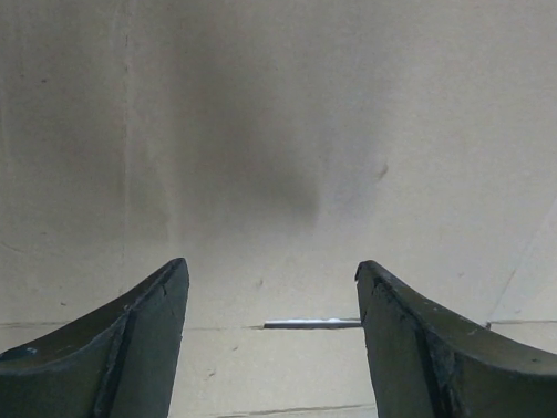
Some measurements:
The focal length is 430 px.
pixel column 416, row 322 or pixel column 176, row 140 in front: Pixel column 416, row 322.
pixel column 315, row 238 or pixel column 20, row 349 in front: Pixel column 20, row 349.
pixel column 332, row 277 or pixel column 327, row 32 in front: Pixel column 327, row 32.
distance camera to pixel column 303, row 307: 0.19 m.
